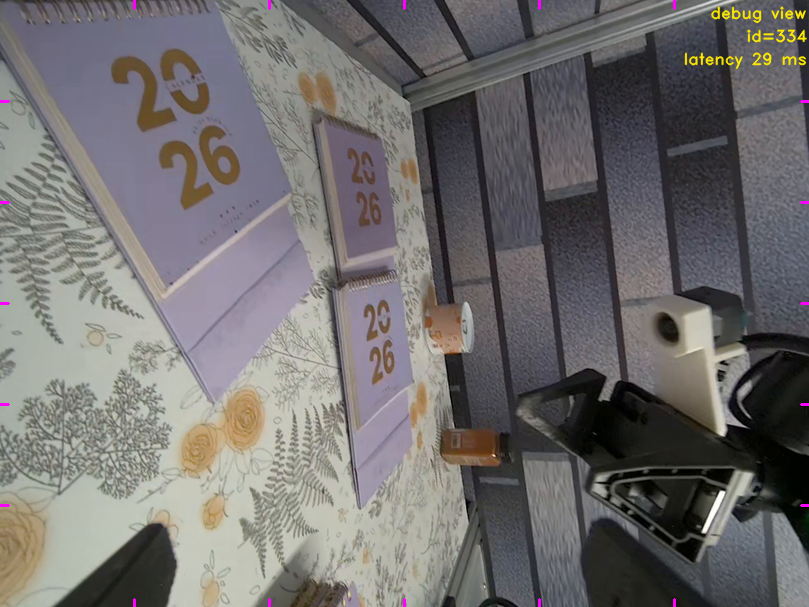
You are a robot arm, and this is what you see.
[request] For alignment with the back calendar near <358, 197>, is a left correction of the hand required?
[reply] yes
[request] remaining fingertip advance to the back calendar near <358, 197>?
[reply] approximately 0.404 m
